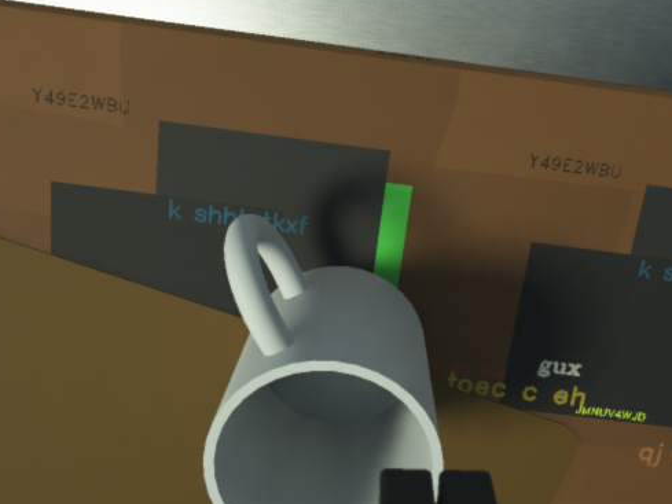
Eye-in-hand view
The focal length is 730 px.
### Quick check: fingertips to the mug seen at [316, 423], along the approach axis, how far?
0.169 m.

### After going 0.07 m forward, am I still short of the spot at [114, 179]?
Yes.

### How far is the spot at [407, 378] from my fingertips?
0.109 m.

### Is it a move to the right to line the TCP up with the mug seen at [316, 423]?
No.

